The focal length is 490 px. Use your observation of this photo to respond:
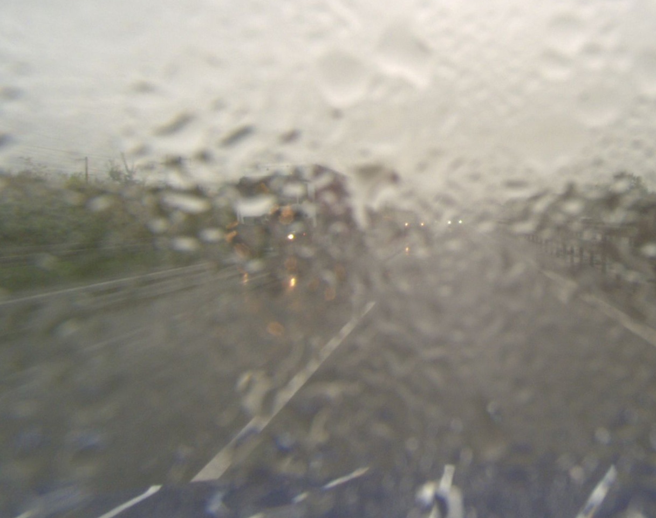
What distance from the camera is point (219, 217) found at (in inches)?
1543

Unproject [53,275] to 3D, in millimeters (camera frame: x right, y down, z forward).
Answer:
(-7732, 380, 17374)

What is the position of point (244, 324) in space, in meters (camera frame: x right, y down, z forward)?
(-1.16, 1.01, 8.52)

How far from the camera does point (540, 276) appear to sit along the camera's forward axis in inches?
466

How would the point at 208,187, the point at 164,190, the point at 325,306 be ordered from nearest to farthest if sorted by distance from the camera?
the point at 325,306 → the point at 164,190 → the point at 208,187

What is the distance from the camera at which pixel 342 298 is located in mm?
10207

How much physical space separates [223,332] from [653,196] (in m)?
71.9

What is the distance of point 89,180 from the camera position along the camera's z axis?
3324 centimetres

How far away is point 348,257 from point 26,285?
9.62 meters

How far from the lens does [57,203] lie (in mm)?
27346

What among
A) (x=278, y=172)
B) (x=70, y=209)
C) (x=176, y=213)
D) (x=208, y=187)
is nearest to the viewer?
(x=278, y=172)

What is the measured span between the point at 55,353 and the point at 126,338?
0.80m

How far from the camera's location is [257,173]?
812 inches

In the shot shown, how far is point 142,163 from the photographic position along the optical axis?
35.9m

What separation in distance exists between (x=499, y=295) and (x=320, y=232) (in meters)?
13.5

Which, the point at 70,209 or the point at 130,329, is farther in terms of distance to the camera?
the point at 70,209

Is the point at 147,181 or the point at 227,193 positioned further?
the point at 227,193

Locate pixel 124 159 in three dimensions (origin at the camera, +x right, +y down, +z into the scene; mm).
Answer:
(-12037, -6428, 34925)

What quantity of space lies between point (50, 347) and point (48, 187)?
76.9ft

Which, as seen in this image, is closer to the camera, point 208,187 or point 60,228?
point 60,228

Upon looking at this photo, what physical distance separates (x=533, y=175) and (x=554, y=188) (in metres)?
0.20

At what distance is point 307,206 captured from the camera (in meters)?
21.0

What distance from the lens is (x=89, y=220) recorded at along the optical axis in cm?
2561
